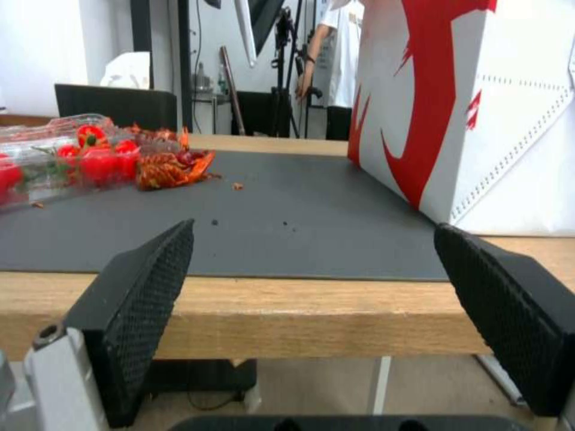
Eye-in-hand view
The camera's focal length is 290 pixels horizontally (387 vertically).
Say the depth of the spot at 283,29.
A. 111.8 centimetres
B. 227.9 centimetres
B. 227.9 centimetres
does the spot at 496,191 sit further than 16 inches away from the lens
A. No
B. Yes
A. No
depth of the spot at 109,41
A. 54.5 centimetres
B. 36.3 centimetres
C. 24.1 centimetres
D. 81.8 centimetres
D. 81.8 centimetres
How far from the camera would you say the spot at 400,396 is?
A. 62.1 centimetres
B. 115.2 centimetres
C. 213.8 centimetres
B. 115.2 centimetres
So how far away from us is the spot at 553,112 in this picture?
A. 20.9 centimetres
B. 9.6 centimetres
A. 20.9 centimetres
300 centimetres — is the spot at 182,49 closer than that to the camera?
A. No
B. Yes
B. Yes
